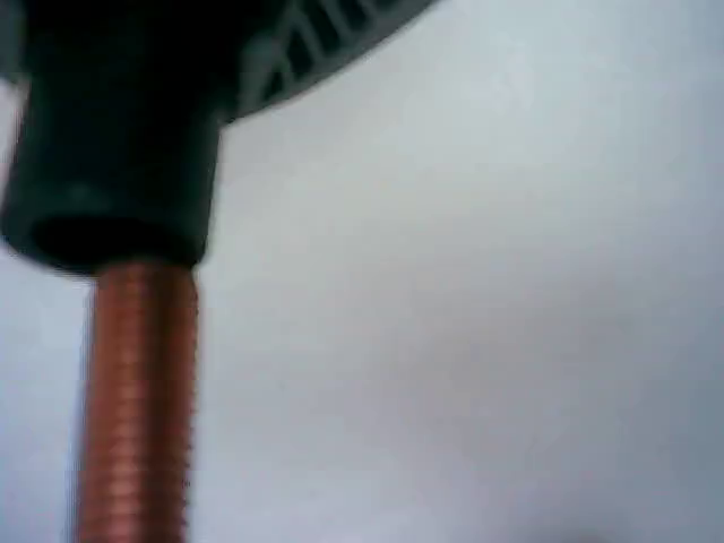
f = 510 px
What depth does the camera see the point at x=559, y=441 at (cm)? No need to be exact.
Approx. 23cm.
